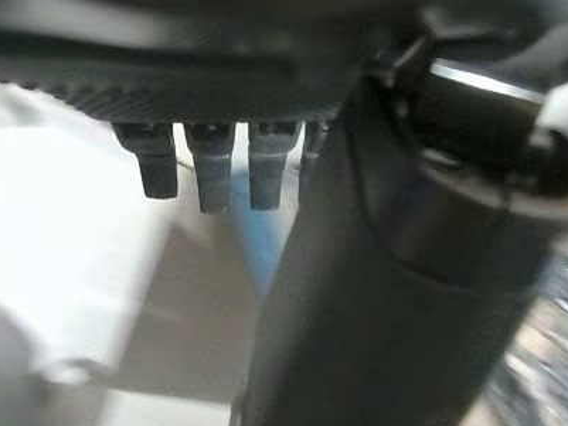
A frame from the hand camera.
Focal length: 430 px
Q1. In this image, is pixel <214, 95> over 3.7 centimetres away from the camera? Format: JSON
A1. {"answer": true}

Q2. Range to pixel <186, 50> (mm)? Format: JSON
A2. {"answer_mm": 58}

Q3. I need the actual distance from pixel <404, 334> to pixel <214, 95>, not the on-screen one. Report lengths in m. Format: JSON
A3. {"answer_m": 0.045}

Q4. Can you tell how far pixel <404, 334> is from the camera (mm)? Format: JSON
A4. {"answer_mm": 53}

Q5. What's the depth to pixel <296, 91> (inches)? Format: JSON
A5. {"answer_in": 2.6}

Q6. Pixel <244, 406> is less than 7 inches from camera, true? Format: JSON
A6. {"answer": true}

